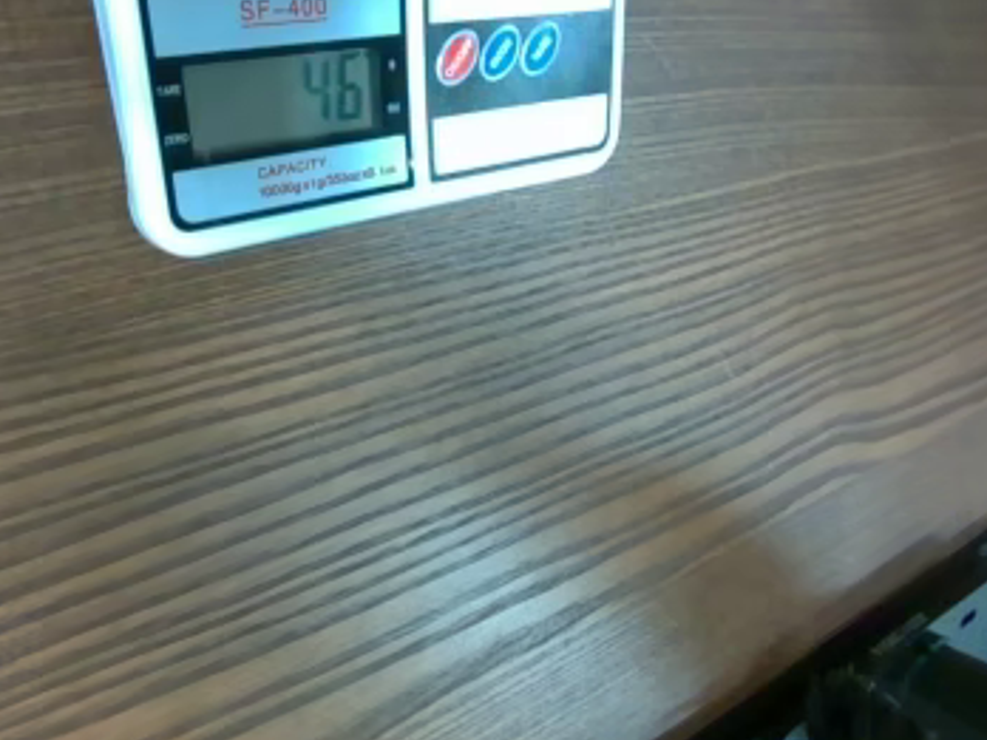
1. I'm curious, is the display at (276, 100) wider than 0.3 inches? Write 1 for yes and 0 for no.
1
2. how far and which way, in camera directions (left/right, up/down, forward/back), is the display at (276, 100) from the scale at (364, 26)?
0.8 inches left / 0.8 inches down / 0.3 inches back.
